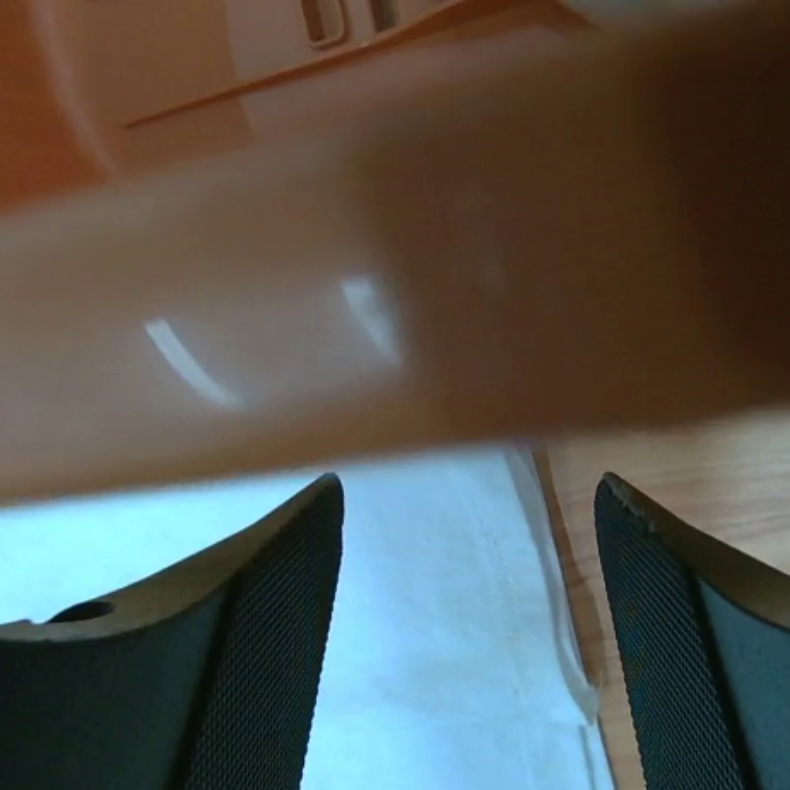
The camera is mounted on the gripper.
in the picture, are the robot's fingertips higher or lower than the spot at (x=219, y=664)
higher

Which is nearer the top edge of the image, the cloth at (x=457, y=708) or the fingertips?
the fingertips

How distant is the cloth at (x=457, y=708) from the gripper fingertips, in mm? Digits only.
103

